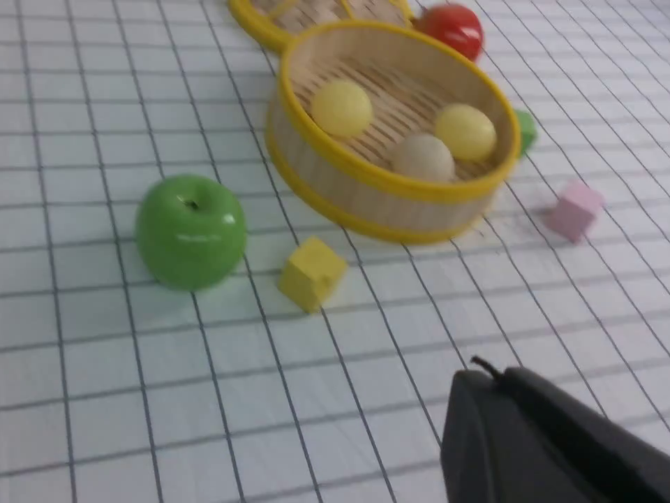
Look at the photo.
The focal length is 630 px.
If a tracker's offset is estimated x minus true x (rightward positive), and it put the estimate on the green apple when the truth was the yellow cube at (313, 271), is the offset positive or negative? negative
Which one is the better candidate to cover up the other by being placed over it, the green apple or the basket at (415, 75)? the basket
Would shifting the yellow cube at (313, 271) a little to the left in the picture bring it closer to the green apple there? yes
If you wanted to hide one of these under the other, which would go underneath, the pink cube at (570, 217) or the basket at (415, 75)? the pink cube
